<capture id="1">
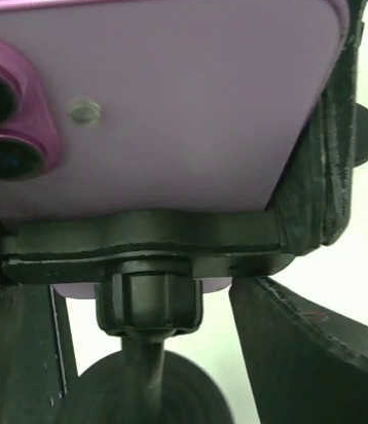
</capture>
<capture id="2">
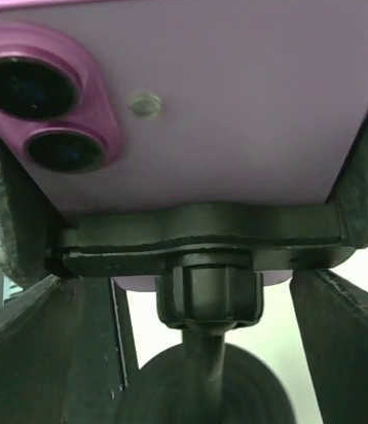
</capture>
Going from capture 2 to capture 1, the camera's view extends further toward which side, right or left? Right
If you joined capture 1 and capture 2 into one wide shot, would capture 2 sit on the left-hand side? Yes
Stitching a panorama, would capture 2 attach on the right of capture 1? No
